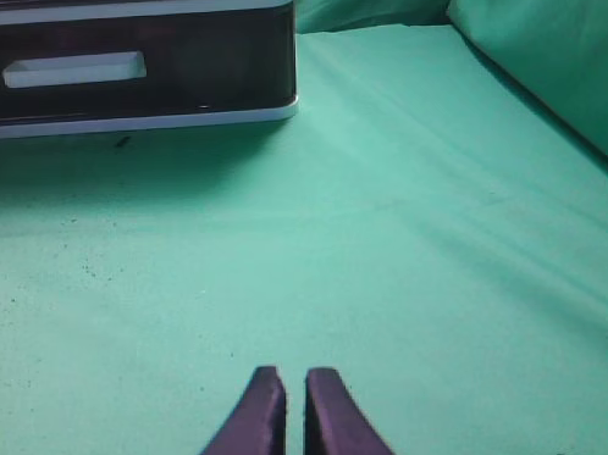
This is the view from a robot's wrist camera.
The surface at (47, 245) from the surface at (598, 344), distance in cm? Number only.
31.0

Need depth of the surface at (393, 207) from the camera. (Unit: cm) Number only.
37.6

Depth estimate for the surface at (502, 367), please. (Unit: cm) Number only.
27.3

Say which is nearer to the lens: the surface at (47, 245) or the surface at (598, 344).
surface at (598, 344)

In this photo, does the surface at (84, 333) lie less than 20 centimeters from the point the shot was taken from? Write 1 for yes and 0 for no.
0

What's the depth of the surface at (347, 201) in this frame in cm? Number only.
38.4

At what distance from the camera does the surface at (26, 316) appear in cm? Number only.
32.0

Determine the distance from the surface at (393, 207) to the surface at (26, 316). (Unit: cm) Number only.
22.0

